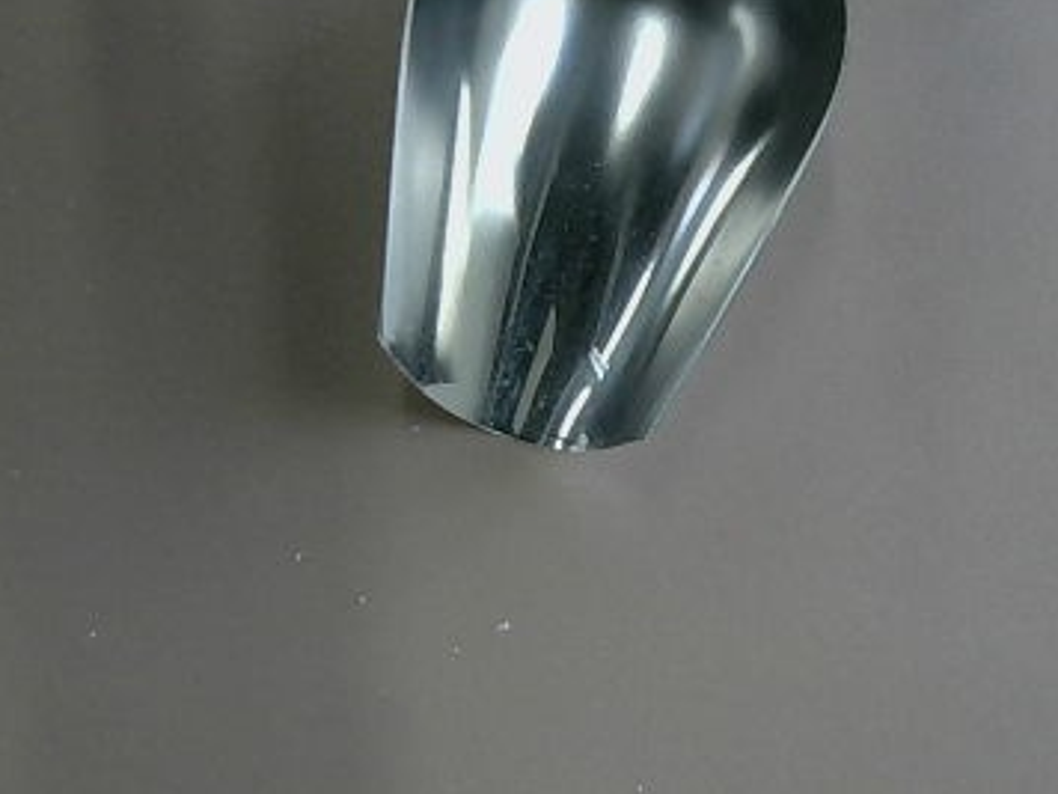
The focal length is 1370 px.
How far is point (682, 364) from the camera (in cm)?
32.4
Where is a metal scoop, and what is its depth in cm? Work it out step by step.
Location: (607, 111)
Endpoints: (395, 95), (822, 129)
Span in pixels = √((822 − 395)² + (129 − 95)²) = 428 px
True span ≈ 9.5 cm
Distance from the camera = focal length × true span / span in pixels = 1370 × 9.5 / 428 = 30.4 cm
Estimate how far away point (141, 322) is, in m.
0.336
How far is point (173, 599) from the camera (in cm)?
34.0
